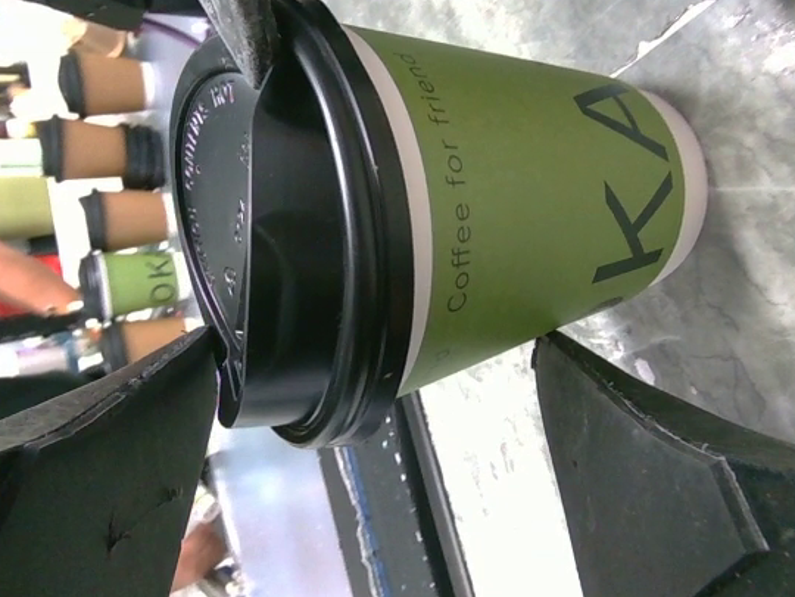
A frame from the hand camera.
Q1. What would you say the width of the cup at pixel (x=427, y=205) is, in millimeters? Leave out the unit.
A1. 76

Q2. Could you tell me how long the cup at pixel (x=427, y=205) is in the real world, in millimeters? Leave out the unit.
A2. 106

